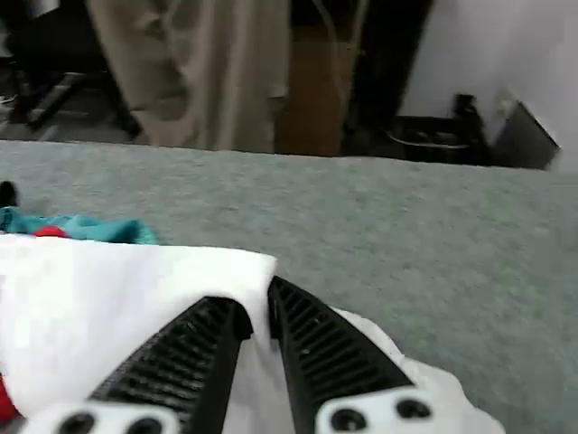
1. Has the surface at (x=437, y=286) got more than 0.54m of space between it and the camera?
nope
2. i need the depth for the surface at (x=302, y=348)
around 9.6cm
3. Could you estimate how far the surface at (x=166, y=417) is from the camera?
around 7.1cm
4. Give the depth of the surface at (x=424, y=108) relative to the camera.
around 121.4cm
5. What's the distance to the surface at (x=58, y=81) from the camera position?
around 188.3cm
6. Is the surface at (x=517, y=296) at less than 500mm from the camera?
yep
